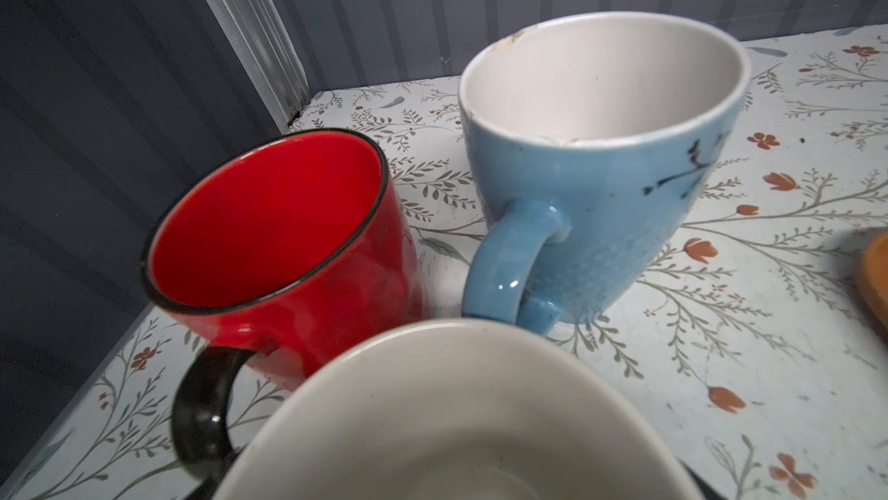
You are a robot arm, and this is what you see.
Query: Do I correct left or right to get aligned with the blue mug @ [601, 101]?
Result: Right, as far as I can tell.
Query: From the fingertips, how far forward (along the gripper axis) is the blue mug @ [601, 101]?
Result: 3.3 inches or so.
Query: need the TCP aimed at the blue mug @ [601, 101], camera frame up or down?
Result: Up from the camera's view.
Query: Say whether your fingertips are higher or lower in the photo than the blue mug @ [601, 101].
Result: In the photo, the fingertips appear lower than the blue mug @ [601, 101].
